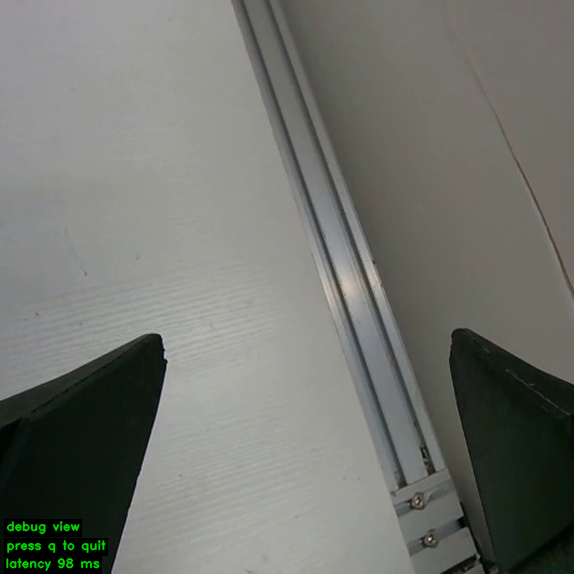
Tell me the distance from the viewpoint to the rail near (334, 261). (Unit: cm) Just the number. 44.5
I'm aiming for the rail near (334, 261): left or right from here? right
